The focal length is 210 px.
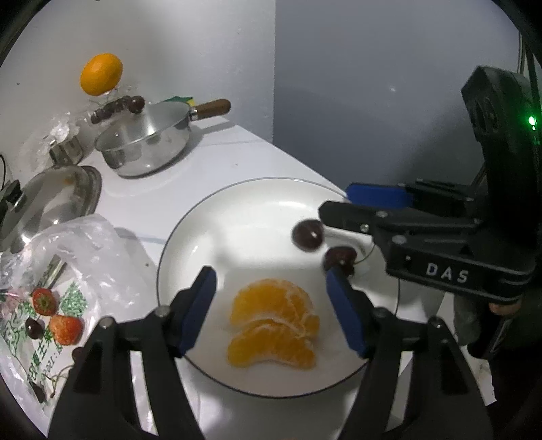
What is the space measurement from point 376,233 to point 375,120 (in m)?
0.301

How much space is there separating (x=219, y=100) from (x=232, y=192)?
0.683ft

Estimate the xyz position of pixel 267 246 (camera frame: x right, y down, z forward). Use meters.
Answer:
(-0.003, 0.025, 0.186)

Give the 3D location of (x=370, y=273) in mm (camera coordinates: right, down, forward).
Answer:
(83, 45, 155)

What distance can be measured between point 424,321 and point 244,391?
0.168 metres

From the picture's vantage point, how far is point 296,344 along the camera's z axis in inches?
4.49

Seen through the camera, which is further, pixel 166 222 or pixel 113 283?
pixel 166 222

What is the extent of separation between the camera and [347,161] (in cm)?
40.2

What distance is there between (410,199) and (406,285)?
0.292 feet

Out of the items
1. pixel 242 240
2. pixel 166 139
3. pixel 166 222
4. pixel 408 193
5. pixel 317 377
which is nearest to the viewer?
pixel 317 377

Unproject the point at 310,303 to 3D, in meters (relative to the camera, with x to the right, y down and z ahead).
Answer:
(0.026, 0.055, 0.125)

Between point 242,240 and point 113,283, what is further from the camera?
point 242,240

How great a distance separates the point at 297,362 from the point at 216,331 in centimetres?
6.2

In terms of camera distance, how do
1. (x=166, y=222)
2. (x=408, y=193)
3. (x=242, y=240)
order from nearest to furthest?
(x=408, y=193) < (x=242, y=240) < (x=166, y=222)

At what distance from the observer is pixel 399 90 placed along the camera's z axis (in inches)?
9.34

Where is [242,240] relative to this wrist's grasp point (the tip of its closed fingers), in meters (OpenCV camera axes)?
(-0.025, -0.015, 0.057)

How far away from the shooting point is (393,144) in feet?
0.983

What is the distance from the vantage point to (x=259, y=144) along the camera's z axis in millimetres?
316

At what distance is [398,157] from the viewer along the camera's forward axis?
1.003ft

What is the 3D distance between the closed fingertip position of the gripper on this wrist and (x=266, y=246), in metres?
0.056

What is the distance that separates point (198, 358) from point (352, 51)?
44.4 cm

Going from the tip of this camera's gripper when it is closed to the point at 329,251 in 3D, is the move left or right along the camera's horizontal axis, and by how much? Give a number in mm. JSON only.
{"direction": "right", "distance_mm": 46}

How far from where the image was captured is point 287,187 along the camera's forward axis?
7.99 inches

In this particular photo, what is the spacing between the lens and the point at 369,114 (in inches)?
12.03

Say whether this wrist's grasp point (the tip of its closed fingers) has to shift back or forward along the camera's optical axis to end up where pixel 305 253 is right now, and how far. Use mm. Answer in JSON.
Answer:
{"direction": "forward", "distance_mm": 51}

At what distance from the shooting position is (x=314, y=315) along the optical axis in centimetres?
12.1

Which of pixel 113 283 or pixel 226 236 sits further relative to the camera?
pixel 226 236
